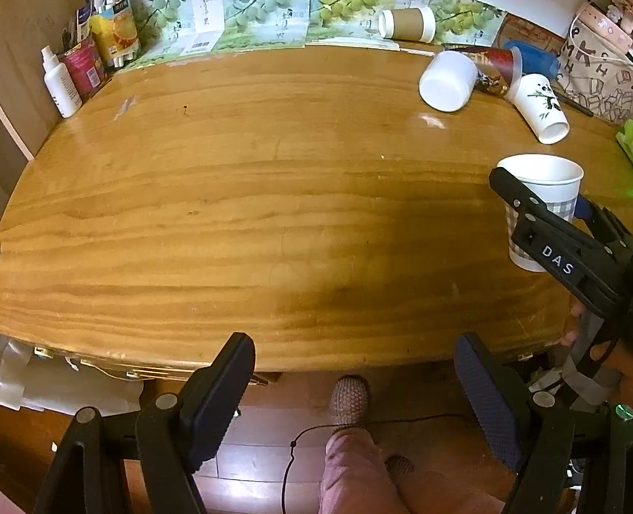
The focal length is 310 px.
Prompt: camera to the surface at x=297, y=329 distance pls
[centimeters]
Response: Looks like 21.5 cm.

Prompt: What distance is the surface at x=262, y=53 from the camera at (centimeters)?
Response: The surface at x=262, y=53 sits about 38.3 cm away.

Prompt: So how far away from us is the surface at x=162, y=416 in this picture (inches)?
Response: Looks like 2.6 in.

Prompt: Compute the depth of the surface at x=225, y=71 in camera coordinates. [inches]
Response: Maybe 14.3 in.

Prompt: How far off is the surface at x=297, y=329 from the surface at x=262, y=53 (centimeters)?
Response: Roughly 39.3 cm.

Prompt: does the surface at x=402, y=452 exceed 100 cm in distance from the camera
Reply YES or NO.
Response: NO.

